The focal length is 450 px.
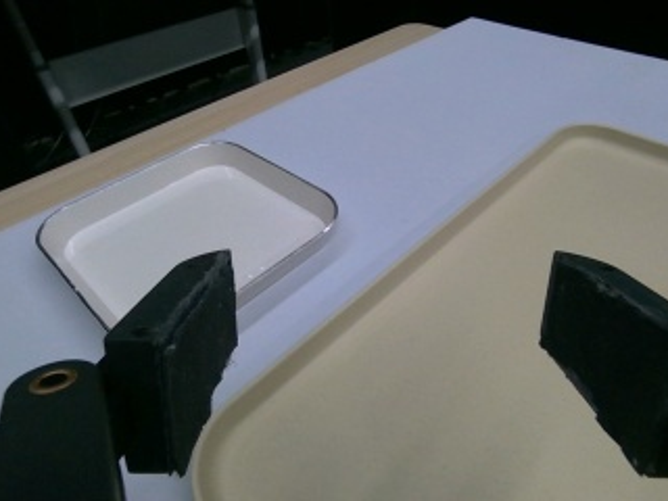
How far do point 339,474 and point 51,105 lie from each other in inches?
65.42

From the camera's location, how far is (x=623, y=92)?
1.374 feet

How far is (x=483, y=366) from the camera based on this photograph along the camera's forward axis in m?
0.220

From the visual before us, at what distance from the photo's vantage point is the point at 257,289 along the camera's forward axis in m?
0.262

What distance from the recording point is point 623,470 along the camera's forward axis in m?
0.181

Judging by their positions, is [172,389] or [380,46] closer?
[172,389]

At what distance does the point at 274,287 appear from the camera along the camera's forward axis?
0.272 m

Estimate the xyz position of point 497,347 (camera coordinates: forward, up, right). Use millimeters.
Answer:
(227, -49, 83)

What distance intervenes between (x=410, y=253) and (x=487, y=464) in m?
0.116

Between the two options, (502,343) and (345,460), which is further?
(502,343)

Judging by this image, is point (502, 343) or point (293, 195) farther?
point (293, 195)

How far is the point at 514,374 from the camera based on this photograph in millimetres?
215

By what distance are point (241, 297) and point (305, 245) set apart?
0.050 metres

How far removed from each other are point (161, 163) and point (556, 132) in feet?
0.998

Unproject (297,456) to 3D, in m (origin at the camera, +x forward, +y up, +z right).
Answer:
(0.195, -0.089, -0.016)

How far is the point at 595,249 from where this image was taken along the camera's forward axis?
27.1 centimetres

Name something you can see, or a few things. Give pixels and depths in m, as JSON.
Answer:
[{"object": "tray", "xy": [493, 345], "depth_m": 0.228}, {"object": "dish", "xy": [195, 224], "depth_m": 0.319}]

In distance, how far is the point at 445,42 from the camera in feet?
1.759
